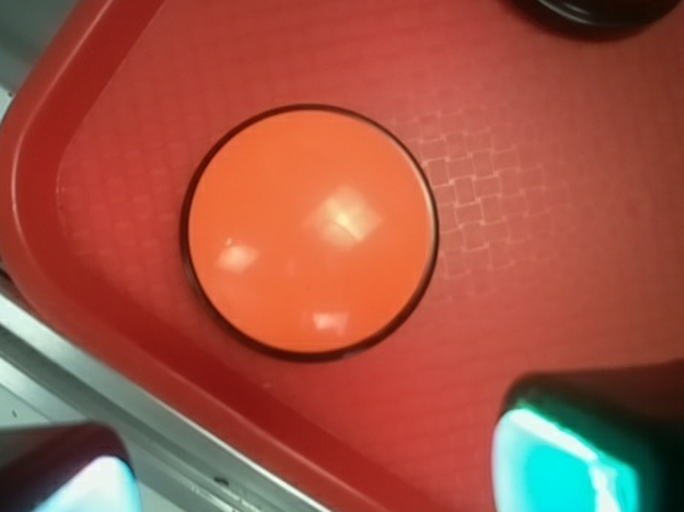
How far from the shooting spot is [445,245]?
167 mm

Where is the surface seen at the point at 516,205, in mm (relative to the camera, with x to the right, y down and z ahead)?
(61, -18, 170)

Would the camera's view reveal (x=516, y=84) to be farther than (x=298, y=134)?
Yes

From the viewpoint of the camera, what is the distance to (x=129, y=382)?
0.151m

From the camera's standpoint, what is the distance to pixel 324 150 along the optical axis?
133 millimetres

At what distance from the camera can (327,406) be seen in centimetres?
16.3

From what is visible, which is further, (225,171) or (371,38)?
(371,38)

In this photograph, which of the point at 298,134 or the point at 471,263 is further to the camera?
the point at 471,263

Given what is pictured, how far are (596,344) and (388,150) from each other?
10.6 centimetres

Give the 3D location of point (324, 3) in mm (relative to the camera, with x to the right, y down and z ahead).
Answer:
(-6, -87, 166)

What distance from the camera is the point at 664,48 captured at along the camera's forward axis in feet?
0.577

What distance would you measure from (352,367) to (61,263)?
103mm

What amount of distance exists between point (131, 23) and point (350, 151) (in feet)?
0.298

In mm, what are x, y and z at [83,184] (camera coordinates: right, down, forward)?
(-88, -25, 158)

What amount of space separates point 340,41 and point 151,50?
0.065 metres

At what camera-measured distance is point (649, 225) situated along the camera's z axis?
0.569 ft

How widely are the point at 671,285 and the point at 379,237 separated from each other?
11.9 centimetres

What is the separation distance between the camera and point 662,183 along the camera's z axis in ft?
0.572

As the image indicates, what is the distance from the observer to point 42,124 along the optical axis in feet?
0.480

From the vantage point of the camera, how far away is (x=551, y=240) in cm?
17.0

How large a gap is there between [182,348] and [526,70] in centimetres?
15.3
